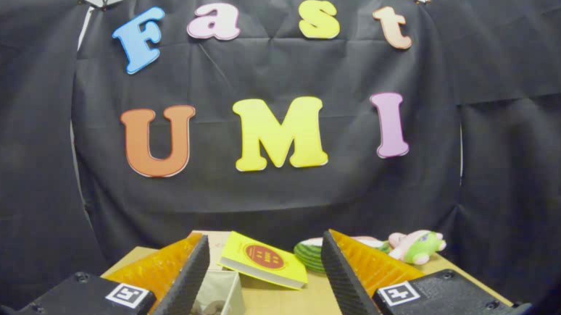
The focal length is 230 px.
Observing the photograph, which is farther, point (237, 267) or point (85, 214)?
point (85, 214)

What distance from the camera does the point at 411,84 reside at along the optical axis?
86.8 centimetres

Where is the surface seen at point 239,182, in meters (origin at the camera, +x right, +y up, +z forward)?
(-0.154, -0.108, 0.873)

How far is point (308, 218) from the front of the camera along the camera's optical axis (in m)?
0.885

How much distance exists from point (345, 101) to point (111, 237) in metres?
1.279

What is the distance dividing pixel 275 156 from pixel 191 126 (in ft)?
1.166

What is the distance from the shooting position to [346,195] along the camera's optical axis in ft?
2.922

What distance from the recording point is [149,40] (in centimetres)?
84.8

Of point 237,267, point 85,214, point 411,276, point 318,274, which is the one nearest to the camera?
point 411,276

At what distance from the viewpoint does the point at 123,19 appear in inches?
31.96

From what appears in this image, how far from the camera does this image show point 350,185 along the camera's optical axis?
2.912ft

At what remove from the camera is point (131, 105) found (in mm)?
848

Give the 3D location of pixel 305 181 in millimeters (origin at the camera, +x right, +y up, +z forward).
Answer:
(96, -105, 884)

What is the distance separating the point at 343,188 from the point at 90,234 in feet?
3.852

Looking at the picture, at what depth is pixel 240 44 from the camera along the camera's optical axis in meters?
0.862

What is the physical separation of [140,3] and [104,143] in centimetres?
89.9

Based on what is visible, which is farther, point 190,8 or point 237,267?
point 190,8

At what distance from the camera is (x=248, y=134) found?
0.875m

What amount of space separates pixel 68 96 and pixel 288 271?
1263 mm

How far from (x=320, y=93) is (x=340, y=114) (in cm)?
12.2

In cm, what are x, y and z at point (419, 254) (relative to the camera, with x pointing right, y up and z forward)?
(43.3, -35.0, 56.2)

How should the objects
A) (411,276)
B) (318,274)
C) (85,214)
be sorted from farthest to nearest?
1. (85,214)
2. (318,274)
3. (411,276)

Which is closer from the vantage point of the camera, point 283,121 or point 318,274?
point 318,274
